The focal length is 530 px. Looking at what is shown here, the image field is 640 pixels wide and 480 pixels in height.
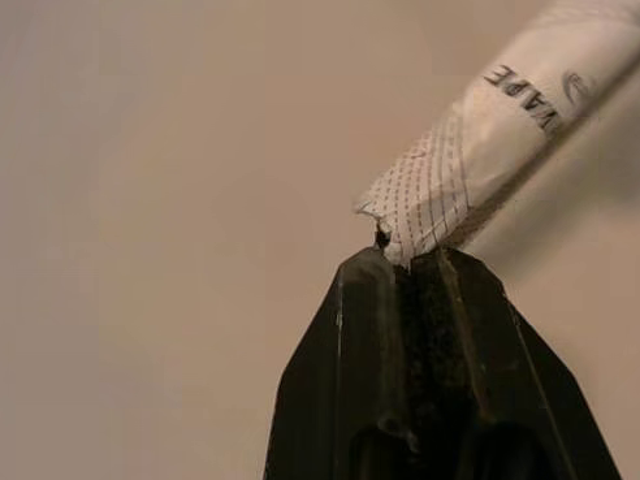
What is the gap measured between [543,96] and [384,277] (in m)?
0.042

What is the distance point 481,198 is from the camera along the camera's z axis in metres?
0.089

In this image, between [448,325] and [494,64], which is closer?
[448,325]

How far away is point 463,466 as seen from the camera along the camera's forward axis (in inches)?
2.39

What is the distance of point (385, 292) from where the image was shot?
74 millimetres

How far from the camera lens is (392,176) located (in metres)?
0.092

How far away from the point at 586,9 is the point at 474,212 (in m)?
0.041

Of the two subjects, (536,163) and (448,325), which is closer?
(448,325)

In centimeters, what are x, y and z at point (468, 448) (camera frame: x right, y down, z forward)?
(1.7, 2.4, 6.0)

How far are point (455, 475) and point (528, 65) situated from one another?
6.6 cm

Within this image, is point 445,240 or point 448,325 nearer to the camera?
point 448,325

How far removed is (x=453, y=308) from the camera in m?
0.071

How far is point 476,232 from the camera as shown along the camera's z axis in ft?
0.313

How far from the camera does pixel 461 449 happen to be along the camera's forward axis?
0.061 m

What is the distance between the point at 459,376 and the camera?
0.062 meters

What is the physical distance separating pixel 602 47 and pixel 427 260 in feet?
0.158

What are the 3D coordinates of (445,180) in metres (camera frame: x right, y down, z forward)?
(0.021, -0.010, 0.088)
